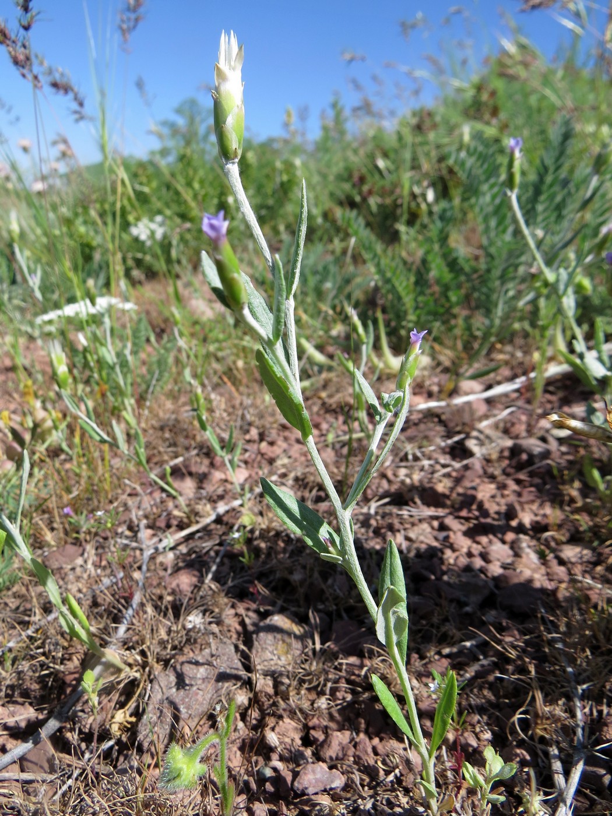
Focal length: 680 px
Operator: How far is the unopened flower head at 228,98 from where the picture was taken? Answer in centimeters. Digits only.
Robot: 15.9
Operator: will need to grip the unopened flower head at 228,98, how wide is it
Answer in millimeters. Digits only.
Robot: 7
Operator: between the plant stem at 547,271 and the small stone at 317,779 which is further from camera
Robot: plant stem
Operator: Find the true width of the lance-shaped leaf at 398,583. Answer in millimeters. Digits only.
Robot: 7
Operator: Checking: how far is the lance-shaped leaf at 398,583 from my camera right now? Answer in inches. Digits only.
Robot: 6.7
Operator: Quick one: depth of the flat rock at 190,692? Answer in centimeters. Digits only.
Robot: 21.3
